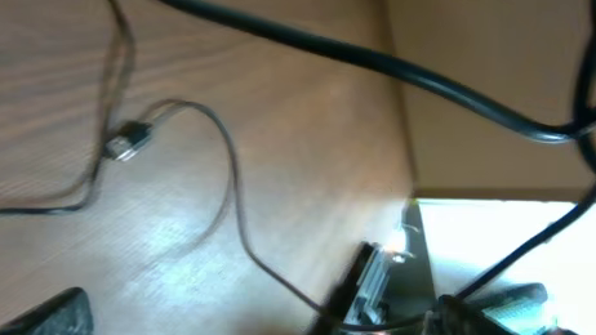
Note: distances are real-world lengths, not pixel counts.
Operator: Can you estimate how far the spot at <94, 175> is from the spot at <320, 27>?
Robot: 0.383m.
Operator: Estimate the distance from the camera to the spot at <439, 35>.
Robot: 0.803m.
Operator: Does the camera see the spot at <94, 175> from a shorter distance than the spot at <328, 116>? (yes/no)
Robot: Yes.
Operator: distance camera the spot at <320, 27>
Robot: 0.546m.
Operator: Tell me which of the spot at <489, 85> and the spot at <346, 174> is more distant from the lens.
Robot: The spot at <489, 85>.
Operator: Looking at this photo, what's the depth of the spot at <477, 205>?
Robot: 0.902m.
